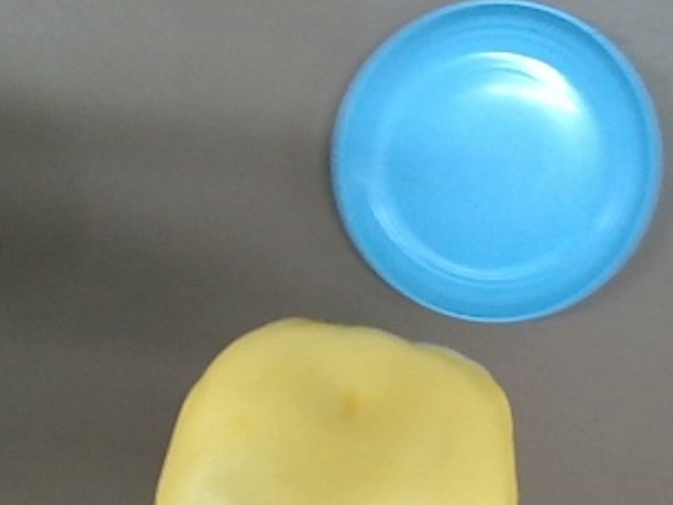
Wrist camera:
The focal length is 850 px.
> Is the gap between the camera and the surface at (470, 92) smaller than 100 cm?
yes
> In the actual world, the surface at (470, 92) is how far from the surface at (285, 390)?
roughly 41.5 cm
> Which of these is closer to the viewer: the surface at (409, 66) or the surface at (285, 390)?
the surface at (285, 390)
